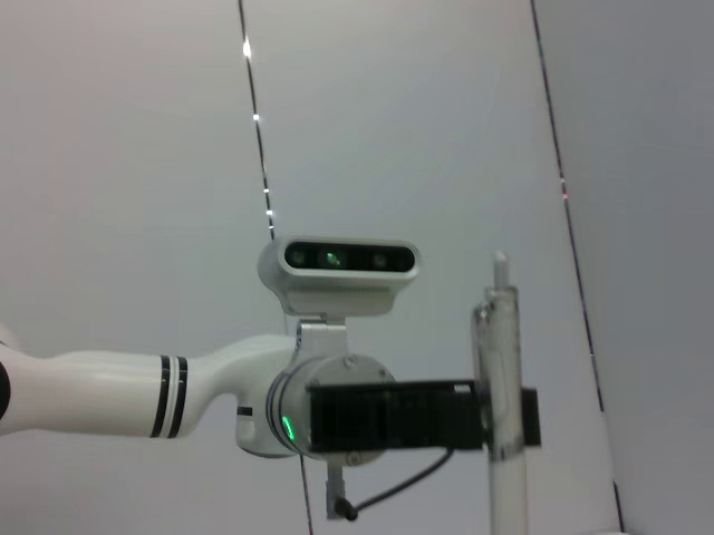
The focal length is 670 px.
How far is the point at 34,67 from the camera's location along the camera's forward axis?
0.814m

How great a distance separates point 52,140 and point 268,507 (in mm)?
512

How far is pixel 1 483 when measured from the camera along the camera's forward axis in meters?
0.768

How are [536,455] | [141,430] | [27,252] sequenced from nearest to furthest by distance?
1. [141,430]
2. [27,252]
3. [536,455]

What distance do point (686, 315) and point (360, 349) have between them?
378 millimetres

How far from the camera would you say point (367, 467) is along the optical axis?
861 millimetres

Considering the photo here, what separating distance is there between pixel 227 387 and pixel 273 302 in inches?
14.02

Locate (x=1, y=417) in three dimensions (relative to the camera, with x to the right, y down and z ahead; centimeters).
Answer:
(-23.2, 9.5, 43.6)

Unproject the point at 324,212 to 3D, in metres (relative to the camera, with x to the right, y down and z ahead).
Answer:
(-0.052, -0.074, 0.871)

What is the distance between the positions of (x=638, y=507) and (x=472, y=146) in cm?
50.5

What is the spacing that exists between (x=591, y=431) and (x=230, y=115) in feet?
2.056

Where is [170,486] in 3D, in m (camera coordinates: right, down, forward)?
(-0.231, 0.259, 0.811)

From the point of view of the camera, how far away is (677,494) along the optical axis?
76.6cm

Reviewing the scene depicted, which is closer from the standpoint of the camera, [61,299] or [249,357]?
[249,357]

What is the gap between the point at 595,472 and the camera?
89.7 centimetres

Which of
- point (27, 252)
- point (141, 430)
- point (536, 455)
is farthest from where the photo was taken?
point (536, 455)

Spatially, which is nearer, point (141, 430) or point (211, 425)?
point (141, 430)

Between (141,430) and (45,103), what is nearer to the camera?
(141,430)

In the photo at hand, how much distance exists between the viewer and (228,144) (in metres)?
0.857

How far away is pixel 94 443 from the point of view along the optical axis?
79.8cm

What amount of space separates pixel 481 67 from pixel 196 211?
0.425 m

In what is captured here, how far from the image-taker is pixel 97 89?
83.0 cm

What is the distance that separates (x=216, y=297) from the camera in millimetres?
838
